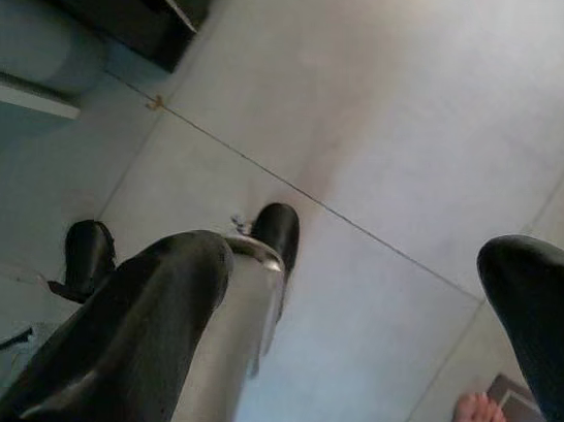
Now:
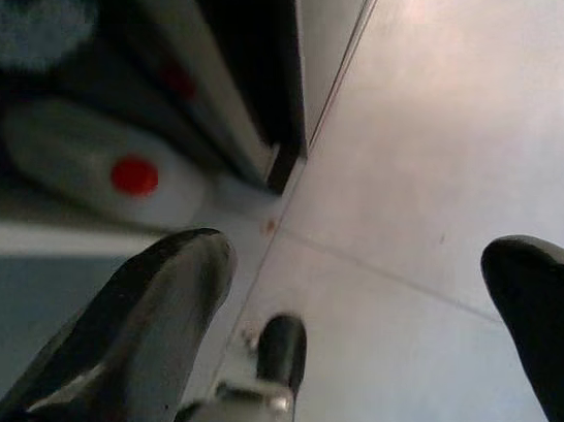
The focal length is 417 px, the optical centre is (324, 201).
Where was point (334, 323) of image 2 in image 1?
[208, 211]
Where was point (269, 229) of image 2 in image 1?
[156, 104]
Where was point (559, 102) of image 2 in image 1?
[496, 18]
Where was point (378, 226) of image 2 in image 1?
[270, 121]
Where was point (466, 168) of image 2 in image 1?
[376, 74]
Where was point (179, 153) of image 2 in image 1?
out of view
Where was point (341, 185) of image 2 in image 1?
[238, 71]
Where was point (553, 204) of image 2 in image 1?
[461, 128]
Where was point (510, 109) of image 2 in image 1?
[440, 17]
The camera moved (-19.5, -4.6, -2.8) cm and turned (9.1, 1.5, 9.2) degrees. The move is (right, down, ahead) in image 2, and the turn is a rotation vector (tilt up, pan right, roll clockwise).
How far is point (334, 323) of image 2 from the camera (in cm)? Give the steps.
Match in image 1: (208, 211)
Lens distortion: small
With the camera's turn undone = (208, 211) rotated by (-9.1, -1.5, -9.2) degrees = (202, 298)
Shift in x = 202 - 334 = -132 px
Pixels from centre = 202 - 324 = -122 px
Depth = (focal length * move right - pixels from centre * move ahead) / shift = (417 * (-19.5) - (-122) * (-2.8)) / (-132) = (-8131.5 - 341.6) / (-132) = -8473.1 / (-132) = 64.2 cm
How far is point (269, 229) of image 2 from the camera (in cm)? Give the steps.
Match in image 1: (156, 104)
Lens distortion: small
With the camera's turn undone = (156, 104) rotated by (-9.1, -1.5, -9.2) degrees = (138, 199)
Shift in x = 138 - 269 = -131 px
Pixels from centre = 138 - 324 = -186 px
Depth = (focal length * move right - pixels from centre * move ahead) / shift = (417 * (-19.5) - (-186) * (-2.8)) / (-131) = (-8131.5 - 520.8) / (-131) = -8652.3 / (-131) = 66.0 cm
